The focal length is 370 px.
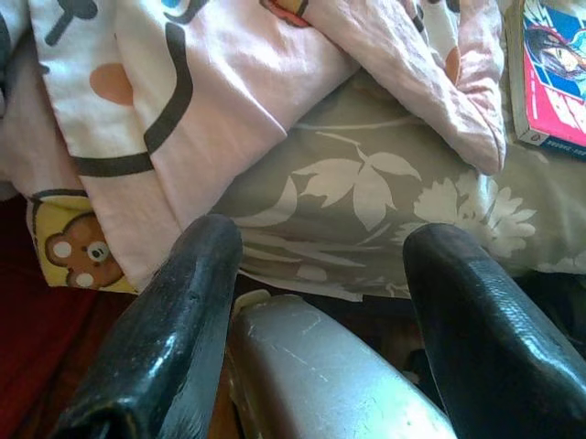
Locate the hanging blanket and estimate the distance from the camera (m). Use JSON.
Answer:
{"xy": [183, 82], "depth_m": 0.212}

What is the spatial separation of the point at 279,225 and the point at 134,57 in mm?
152

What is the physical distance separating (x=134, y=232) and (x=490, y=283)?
0.207 m

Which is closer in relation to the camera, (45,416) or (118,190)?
(118,190)

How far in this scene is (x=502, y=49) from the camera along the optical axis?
300mm

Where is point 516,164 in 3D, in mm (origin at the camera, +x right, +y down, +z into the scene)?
(178, -44, 294)

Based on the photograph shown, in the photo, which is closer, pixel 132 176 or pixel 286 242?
pixel 132 176

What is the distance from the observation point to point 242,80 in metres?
0.214

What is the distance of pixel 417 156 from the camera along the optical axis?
0.277m

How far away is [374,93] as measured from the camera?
271 millimetres

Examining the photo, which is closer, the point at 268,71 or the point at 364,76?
the point at 268,71

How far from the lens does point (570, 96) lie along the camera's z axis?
0.307m

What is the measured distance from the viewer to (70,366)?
563 mm

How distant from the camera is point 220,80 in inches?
8.24

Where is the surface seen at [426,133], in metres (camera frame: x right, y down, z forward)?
(0.098, -0.064, 0.275)

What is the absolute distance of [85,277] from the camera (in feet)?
0.789

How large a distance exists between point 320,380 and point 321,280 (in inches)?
9.83

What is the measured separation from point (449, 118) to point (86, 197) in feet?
0.774
